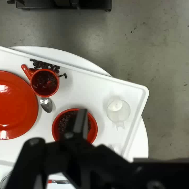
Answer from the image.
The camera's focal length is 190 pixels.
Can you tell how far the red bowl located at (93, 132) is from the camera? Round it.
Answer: 71 cm.
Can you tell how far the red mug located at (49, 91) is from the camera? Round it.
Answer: 63 cm.
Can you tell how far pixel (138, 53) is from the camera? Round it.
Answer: 145 cm.
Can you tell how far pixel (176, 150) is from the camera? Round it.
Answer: 165 cm.
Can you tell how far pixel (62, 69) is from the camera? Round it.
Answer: 68 cm.
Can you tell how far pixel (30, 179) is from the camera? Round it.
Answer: 8 cm.
